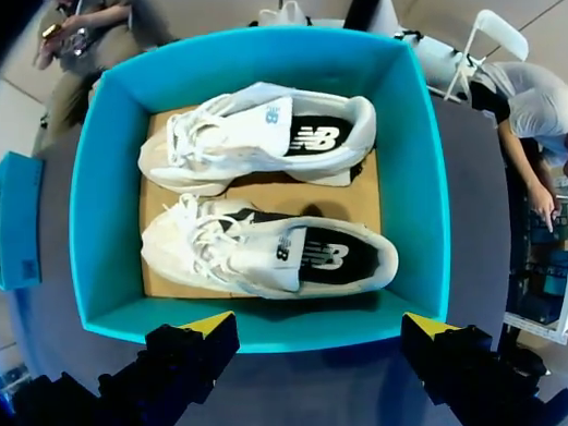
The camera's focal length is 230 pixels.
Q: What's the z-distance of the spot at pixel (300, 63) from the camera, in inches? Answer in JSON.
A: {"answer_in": 9.3}
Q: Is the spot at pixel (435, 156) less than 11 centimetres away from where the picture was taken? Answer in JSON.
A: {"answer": false}
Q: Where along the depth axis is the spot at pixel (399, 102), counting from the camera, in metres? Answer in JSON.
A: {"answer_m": 0.221}
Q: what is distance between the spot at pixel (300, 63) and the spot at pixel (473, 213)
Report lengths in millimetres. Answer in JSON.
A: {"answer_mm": 364}
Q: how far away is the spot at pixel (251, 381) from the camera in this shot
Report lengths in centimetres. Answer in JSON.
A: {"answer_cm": 27.9}
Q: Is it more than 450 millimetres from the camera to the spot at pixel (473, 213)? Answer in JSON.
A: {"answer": false}
